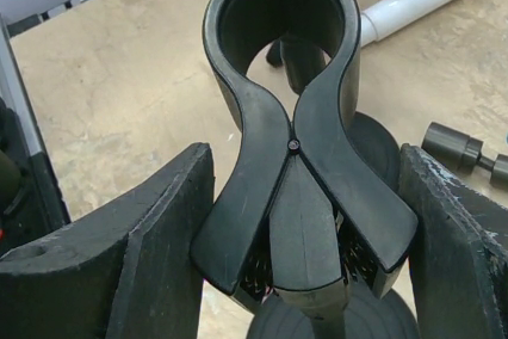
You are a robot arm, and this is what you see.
How far is the empty stand clip @ (x=292, y=196) from my fingertips?
[a] 6 centimeters
[b] 2 centimeters
[c] 1 centimeter
[d] 3 centimeters
d

